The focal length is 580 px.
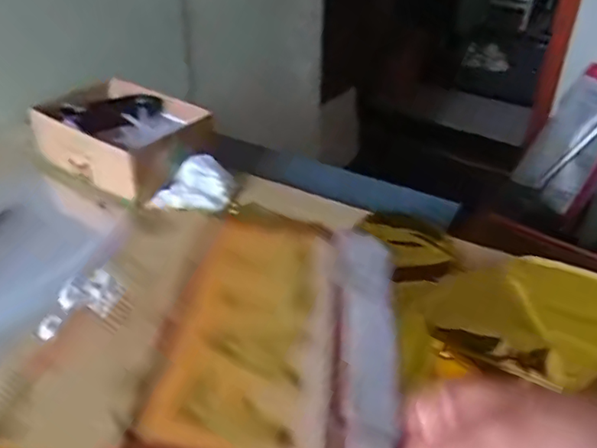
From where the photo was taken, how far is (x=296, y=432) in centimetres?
23.9

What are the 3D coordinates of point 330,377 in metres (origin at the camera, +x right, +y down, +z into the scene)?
(0.015, 0.071, 0.269)

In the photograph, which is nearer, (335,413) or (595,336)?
(335,413)

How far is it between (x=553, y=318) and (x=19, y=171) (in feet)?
1.967

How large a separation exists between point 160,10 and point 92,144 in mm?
494

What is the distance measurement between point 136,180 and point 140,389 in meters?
0.390

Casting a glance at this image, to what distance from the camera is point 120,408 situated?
9.23 inches

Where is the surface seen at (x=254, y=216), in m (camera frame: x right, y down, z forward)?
(-0.045, -0.007, 0.594)

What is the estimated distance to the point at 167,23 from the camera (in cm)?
103.6

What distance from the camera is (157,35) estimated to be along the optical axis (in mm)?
1037

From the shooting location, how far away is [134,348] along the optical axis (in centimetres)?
26.4

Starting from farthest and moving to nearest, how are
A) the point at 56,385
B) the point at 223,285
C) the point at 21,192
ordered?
the point at 21,192
the point at 223,285
the point at 56,385

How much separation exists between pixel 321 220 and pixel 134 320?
380mm

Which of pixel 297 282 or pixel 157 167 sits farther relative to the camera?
pixel 157 167

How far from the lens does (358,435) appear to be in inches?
9.73

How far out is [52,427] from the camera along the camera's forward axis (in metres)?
0.221

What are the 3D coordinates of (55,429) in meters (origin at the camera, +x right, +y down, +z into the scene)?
(-0.093, 0.078, 0.220)

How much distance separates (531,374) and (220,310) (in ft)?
0.786

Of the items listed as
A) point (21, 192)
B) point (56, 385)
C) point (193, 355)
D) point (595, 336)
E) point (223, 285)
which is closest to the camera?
point (56, 385)

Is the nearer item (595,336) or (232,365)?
(232,365)

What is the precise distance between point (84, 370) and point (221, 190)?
392 mm

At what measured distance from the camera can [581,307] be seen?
49.4cm

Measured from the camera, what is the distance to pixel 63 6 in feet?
3.132
